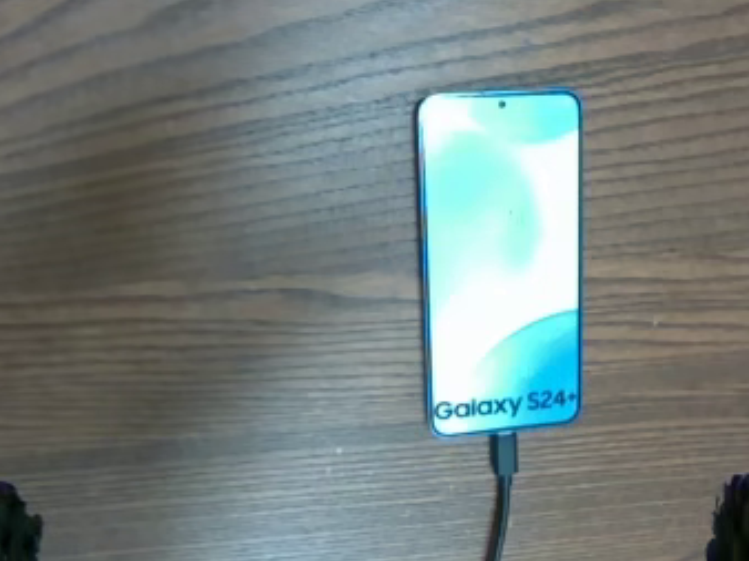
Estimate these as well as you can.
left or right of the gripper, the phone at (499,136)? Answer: Right
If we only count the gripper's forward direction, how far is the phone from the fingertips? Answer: About 24.2 cm
